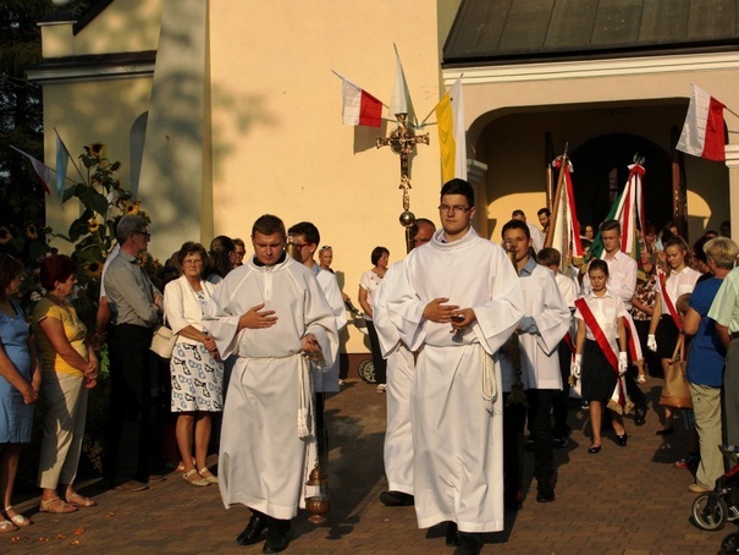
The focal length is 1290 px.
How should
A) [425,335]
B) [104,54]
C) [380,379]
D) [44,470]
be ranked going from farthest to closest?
[104,54], [380,379], [44,470], [425,335]

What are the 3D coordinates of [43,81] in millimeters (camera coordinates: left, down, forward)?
(5260, -3163, 20903)

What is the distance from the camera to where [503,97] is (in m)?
17.6

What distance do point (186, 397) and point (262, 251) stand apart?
2503 millimetres

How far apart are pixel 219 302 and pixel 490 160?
1246cm

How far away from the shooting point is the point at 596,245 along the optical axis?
16610 millimetres

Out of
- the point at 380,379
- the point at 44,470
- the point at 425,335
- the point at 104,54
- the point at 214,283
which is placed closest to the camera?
the point at 425,335

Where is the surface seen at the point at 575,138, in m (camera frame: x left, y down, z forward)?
(-3.25, -2.18, 20.28)

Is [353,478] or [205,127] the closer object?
[353,478]

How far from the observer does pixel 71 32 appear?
2086 cm

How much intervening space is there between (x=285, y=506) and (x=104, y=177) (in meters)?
6.24

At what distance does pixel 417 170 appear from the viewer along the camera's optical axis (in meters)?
17.3

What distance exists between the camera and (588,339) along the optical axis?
39.2 feet

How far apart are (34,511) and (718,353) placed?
204 inches

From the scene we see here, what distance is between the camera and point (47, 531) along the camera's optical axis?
9.00 m

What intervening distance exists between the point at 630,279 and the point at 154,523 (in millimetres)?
6520

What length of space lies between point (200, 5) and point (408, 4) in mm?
2937

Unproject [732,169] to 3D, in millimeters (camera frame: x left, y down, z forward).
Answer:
(-4736, -1411, 16768)

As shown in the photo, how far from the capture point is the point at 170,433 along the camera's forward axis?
37.6 ft

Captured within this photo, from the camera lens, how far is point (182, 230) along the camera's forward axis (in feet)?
58.8

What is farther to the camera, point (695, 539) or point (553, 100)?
point (553, 100)

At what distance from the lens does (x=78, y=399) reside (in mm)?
9694

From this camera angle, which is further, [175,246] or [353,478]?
[175,246]
